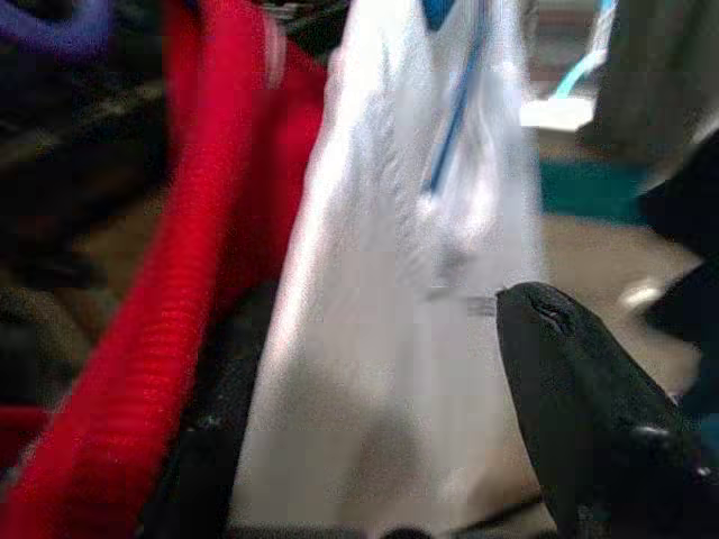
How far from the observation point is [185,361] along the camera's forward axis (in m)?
0.062

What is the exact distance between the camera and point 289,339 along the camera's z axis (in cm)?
7.3

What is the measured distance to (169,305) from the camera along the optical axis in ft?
0.210

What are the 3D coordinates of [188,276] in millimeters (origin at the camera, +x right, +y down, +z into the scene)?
(-26, 1, 67)

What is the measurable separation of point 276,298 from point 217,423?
0.022 metres

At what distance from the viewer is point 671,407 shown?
0.060m

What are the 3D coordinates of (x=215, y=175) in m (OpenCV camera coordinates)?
(-0.024, -0.015, 0.072)

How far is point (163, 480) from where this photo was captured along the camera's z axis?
56 millimetres

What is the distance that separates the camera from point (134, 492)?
56 mm

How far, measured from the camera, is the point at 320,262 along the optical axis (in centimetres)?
7.9

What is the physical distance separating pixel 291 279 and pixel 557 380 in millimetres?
46

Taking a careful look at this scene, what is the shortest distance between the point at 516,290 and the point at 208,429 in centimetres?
6.3

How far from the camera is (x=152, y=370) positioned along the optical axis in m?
0.060

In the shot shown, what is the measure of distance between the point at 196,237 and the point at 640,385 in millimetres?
68

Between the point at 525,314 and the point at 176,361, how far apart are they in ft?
0.200

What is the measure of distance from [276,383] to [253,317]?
11mm

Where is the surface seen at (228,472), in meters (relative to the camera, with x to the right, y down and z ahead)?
(-0.018, 0.027, 0.060)

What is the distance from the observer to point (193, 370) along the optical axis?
0.064 metres
